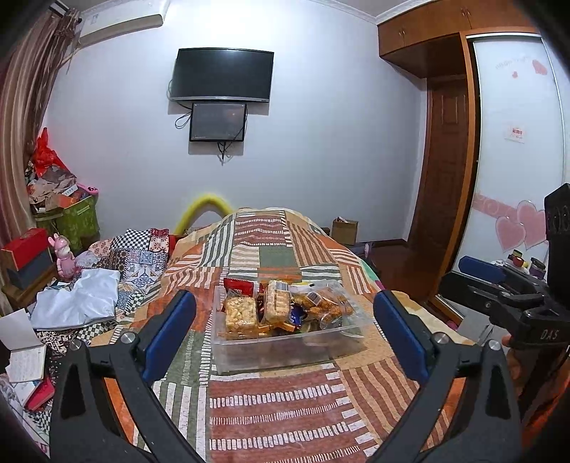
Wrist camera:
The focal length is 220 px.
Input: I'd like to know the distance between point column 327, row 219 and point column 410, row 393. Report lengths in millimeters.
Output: 1808
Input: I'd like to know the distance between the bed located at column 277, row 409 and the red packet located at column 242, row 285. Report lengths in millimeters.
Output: 208
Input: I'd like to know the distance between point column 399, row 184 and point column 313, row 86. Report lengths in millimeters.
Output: 1364
